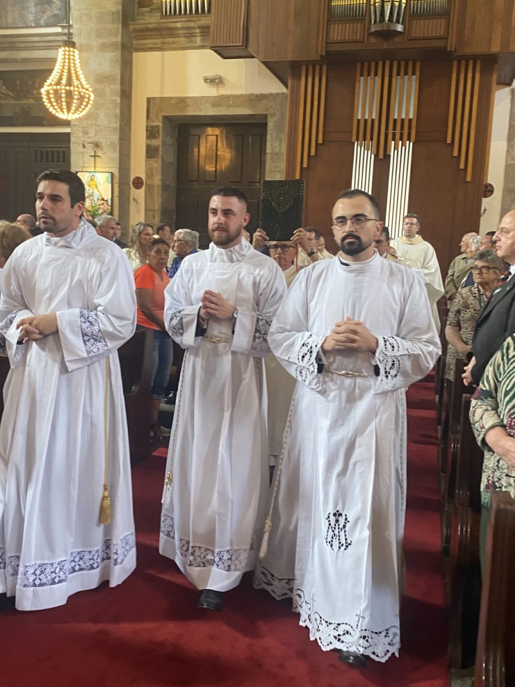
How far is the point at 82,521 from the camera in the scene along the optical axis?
304 centimetres

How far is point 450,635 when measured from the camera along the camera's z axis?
2846mm

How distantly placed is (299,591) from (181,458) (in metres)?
0.85

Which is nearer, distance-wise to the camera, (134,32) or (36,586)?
(36,586)

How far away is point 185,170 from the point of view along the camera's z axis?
11944 mm

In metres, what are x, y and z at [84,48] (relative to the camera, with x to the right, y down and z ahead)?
(-2.94, -5.00, 10.94)

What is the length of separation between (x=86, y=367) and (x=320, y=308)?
1.11 m

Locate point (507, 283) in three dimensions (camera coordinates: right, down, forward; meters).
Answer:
(1.22, -0.29, 3.19)

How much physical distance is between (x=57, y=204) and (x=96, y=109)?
8.99 metres

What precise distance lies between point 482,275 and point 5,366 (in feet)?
9.95

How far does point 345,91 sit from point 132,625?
8.65 metres

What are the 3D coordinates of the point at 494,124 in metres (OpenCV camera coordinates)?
(3.62, -3.35, 9.97)

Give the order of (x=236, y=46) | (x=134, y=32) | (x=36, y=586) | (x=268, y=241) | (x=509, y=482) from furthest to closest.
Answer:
(x=134, y=32)
(x=236, y=46)
(x=268, y=241)
(x=36, y=586)
(x=509, y=482)

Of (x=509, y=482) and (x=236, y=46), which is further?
(x=236, y=46)

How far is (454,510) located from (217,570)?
1151 millimetres

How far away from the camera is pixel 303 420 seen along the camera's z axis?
9.76 feet

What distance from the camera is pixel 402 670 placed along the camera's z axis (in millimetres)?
2672

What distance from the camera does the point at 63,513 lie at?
295 centimetres

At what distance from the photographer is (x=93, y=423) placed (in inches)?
120

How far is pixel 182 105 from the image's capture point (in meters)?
11.1

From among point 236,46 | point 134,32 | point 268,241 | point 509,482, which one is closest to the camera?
point 509,482

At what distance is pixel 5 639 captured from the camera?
8.95 ft
